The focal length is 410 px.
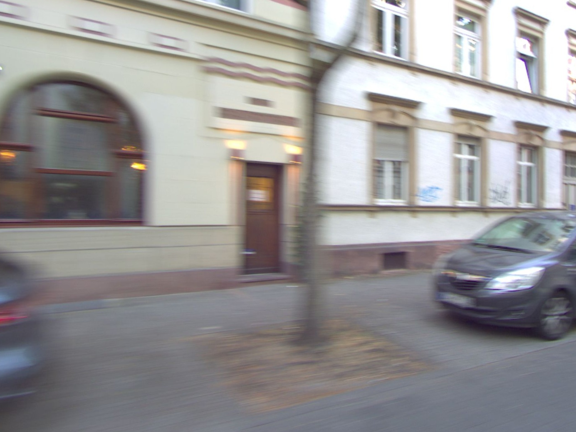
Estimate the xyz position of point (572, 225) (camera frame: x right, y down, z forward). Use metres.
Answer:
(3.91, 0.13, 5.27)

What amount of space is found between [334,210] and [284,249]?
1.42 meters

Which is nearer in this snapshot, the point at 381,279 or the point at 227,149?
the point at 227,149

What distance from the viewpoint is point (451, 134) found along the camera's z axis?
10.7 m

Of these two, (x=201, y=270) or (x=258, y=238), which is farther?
(x=258, y=238)

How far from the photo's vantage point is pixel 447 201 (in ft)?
34.1

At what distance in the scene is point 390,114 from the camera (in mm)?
9485

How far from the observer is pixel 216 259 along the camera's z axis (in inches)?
307

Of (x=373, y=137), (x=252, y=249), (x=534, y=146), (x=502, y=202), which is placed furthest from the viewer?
(x=534, y=146)

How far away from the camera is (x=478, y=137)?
36.0 feet

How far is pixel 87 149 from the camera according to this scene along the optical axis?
7170mm

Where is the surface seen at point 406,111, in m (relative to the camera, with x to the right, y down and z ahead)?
(2.90, -2.46, 9.76)

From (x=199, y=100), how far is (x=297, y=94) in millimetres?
3794

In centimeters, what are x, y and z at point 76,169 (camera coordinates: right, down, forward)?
(-343, -74, 708)

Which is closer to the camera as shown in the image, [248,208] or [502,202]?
[248,208]

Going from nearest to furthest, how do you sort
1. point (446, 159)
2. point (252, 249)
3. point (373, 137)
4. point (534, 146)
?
point (252, 249), point (373, 137), point (446, 159), point (534, 146)

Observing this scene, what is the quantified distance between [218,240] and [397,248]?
4311 millimetres

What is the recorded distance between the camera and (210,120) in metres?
7.77

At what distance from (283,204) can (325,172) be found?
1.15 metres

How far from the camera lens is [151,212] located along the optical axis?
24.1 feet

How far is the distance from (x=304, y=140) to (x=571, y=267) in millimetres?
3814

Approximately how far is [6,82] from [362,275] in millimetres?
7054

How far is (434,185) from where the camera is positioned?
1019 centimetres
